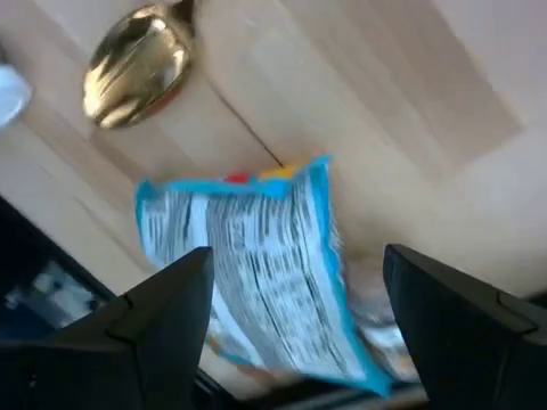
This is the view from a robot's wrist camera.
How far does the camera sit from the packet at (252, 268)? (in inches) About 6.5 inches.
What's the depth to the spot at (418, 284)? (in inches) Depth: 3.7 inches.
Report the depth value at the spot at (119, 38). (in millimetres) 156 millimetres, roughly.
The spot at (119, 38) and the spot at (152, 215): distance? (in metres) My estimate is 0.086 metres.
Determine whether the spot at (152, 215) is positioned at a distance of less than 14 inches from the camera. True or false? true
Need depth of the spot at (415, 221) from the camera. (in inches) About 7.3 inches from the camera.
